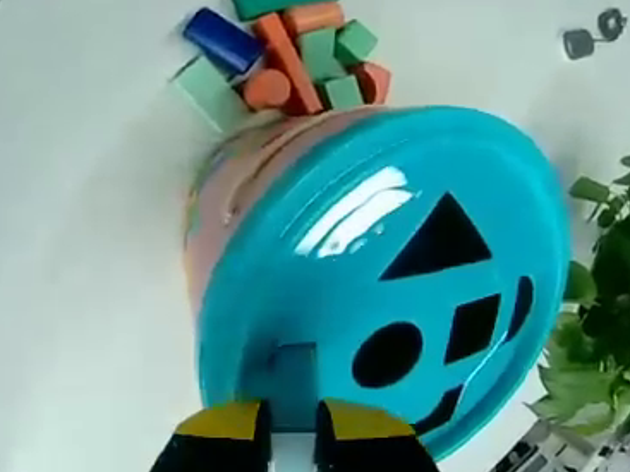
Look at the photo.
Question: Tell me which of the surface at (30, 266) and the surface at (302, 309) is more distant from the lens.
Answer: the surface at (30, 266)

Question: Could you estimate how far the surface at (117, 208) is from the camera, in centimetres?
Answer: 25.9 centimetres

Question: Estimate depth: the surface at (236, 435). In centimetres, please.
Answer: 8.1 centimetres

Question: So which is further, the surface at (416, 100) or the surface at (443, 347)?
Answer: the surface at (416, 100)

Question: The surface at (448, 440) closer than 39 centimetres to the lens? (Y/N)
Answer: Y

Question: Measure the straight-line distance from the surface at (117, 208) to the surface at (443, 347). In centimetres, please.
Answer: 25.3 centimetres

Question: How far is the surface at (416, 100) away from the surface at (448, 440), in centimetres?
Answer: 29.7 centimetres

